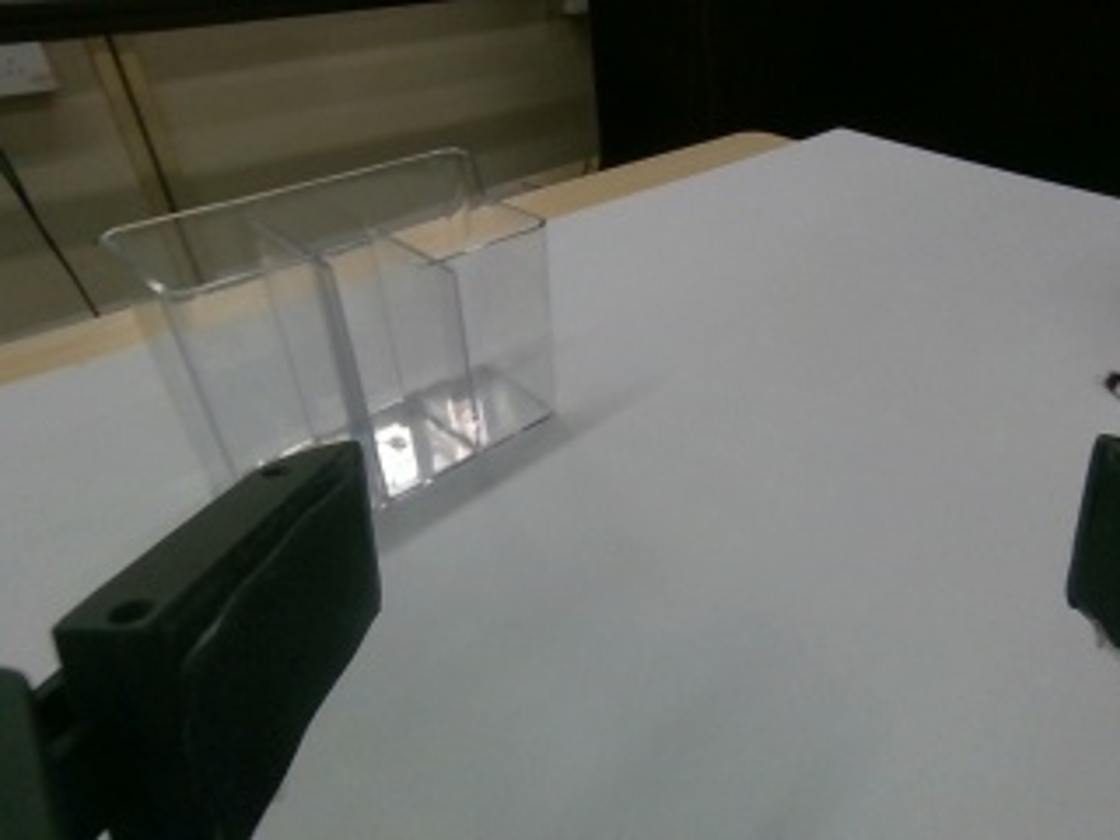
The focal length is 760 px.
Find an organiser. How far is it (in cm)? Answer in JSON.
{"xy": [351, 288], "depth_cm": 22.8}
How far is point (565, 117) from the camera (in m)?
1.863
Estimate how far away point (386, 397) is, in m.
0.255
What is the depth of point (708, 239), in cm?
47.9
